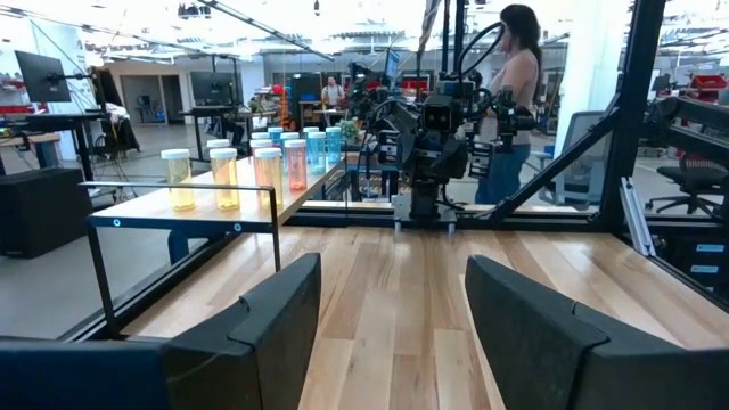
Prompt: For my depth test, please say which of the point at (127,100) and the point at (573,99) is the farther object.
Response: the point at (127,100)

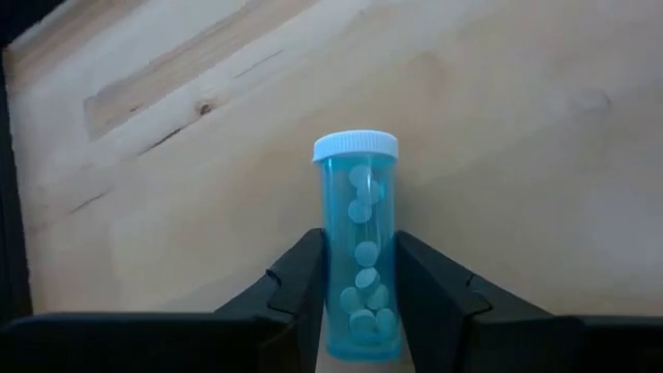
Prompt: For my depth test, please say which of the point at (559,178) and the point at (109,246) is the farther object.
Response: the point at (109,246)

